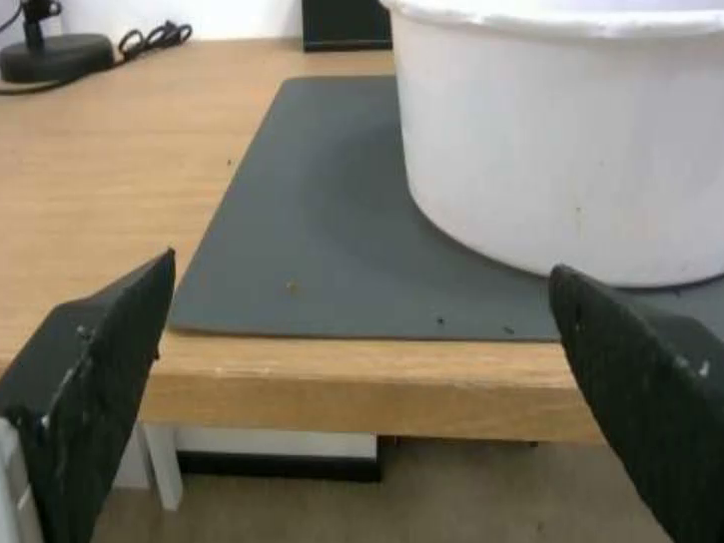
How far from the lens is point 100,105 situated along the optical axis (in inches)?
19.76

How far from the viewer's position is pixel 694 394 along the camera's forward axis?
8.3 cm

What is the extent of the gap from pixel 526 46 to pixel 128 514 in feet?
3.90

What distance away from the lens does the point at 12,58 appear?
0.59 m

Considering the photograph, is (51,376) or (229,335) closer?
(51,376)

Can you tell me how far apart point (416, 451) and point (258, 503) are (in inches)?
15.79

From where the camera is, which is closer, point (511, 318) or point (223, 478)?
point (511, 318)

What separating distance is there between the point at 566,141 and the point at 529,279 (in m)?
0.06

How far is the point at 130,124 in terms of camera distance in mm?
452

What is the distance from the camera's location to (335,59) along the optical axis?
63.8 cm

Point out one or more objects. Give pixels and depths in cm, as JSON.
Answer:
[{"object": "white bowl", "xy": [603, 110], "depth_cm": 20.0}, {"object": "mat", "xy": [323, 230], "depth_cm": 28.7}]

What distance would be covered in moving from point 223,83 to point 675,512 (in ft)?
1.84

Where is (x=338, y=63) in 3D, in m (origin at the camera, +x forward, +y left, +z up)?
(0.617, 0.031, 0.198)

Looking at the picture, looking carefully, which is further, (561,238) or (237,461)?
(237,461)

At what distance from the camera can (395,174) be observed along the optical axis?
0.34m

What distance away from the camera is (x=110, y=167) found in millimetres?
371

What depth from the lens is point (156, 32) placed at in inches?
28.66

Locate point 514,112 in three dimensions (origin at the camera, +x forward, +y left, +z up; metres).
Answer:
(0.206, -0.063, 0.049)
